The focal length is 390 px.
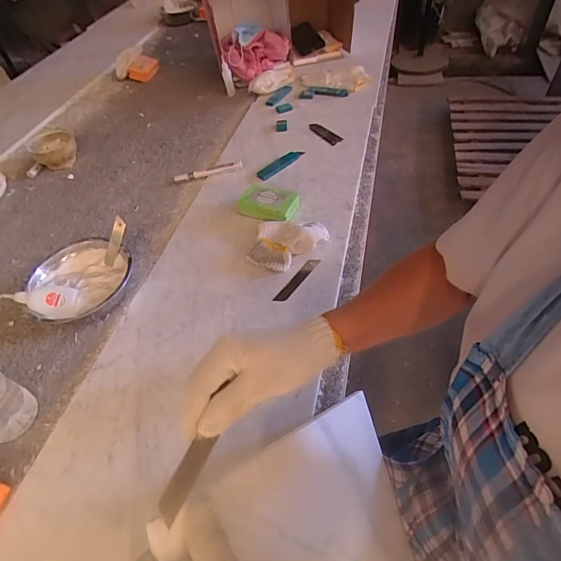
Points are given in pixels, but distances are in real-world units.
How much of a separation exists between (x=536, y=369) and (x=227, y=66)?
40.50 inches

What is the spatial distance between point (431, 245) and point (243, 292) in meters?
0.276

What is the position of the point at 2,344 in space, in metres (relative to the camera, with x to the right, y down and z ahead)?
(-0.406, 0.094, 0.563)

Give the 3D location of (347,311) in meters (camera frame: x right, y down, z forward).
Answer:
(0.064, 0.029, 0.366)

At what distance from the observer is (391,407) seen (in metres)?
1.177

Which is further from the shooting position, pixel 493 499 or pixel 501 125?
pixel 501 125

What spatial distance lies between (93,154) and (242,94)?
0.412 m

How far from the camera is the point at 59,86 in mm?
1172

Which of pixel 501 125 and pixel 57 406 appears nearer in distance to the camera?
pixel 57 406

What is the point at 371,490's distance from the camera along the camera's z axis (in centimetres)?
44.8

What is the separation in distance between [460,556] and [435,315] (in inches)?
10.08

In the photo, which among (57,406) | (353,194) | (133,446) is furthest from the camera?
(353,194)

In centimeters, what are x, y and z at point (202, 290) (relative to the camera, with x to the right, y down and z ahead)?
(-12.0, 1.5, 59.1)

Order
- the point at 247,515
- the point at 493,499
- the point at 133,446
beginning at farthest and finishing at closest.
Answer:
1. the point at 133,446
2. the point at 247,515
3. the point at 493,499

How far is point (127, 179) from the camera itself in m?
0.808

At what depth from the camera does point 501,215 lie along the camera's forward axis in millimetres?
300

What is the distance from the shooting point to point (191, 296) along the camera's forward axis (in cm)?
58.3

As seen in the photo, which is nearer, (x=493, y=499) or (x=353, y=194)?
(x=493, y=499)

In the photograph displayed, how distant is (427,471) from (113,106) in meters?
1.093

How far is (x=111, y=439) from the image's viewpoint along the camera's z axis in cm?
44.8

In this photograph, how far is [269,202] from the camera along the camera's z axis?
0.666 meters

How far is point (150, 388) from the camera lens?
485mm

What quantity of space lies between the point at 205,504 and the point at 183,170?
2.216 ft
